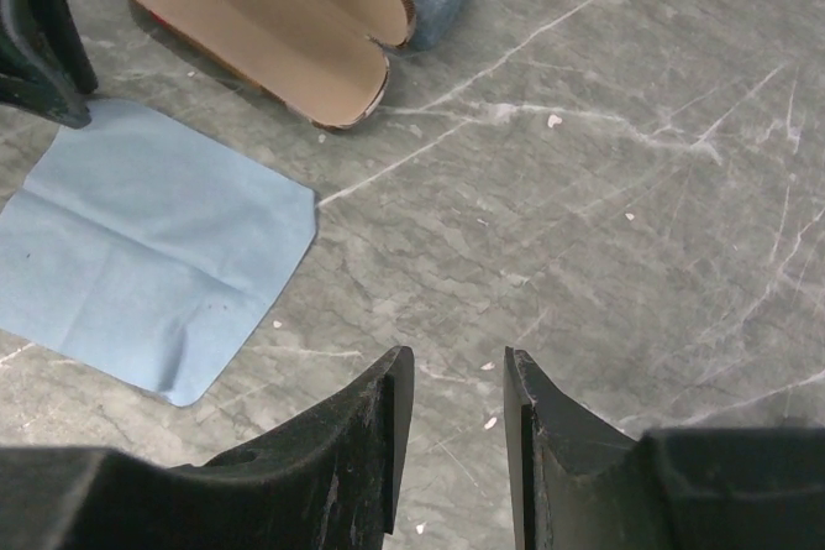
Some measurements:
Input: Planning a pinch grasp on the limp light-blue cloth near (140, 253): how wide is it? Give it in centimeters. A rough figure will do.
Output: The limp light-blue cloth near (140, 253): about 14 centimeters.
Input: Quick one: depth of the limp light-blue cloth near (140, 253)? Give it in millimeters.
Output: Approximately 280 millimeters.
